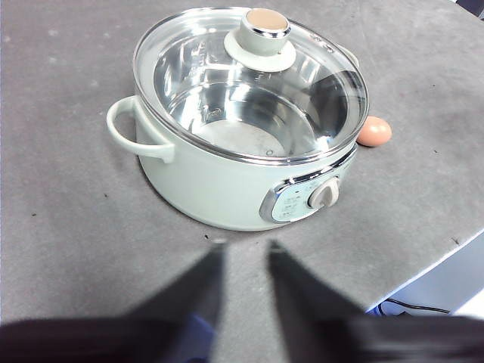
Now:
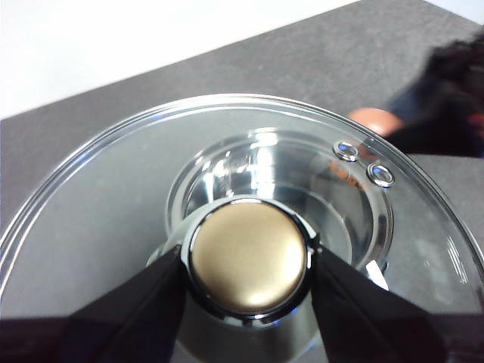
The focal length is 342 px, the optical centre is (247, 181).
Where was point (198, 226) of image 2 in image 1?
moved
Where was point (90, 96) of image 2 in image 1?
out of view
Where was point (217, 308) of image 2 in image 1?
moved
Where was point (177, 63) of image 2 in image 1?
out of view
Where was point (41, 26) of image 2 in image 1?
out of view
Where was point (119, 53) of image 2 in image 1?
out of view
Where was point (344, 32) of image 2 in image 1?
out of view
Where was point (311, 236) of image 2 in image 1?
moved
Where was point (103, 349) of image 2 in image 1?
on the gripper
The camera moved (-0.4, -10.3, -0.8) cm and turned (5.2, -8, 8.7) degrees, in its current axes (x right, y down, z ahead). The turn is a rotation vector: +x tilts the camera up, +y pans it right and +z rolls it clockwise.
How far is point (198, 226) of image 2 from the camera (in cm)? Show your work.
In image 1: it moved, so can't triangulate
Depth ≈ 11.1 cm
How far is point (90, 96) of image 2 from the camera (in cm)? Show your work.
In image 1: out of view, so can't triangulate
Depth ≈ 73.3 cm
